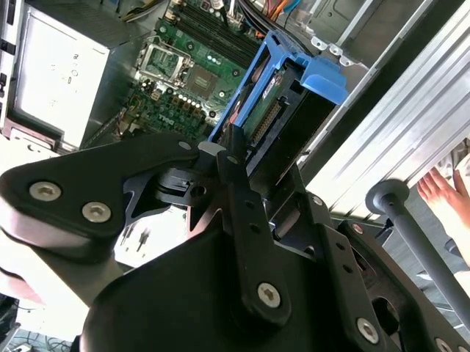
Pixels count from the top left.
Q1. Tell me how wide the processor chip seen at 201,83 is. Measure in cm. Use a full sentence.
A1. The real width of the processor chip seen at 201,83 is roughly 4 cm.

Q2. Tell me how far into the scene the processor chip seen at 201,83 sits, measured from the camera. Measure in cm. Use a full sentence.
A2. The depth of the processor chip seen at 201,83 is 44 cm.

